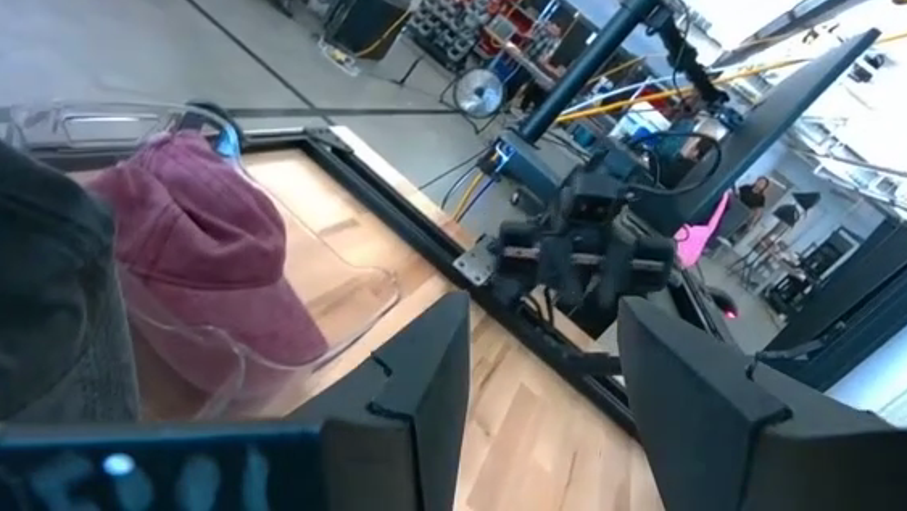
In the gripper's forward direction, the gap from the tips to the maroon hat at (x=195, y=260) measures 217 mm.
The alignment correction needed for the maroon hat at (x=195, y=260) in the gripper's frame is 215 mm left and 83 mm down.
